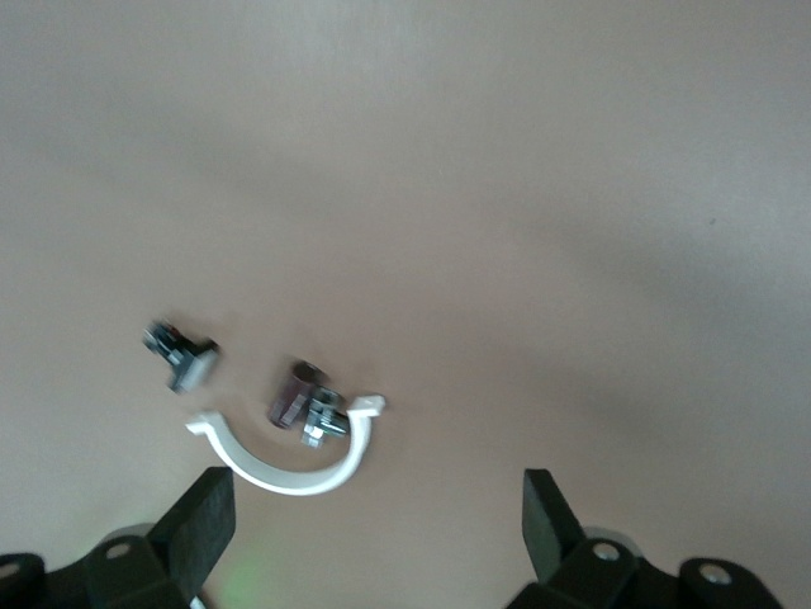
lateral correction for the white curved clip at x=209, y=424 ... left
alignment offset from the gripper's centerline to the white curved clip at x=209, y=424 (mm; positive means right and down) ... -187, 78
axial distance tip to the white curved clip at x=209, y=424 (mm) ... 312
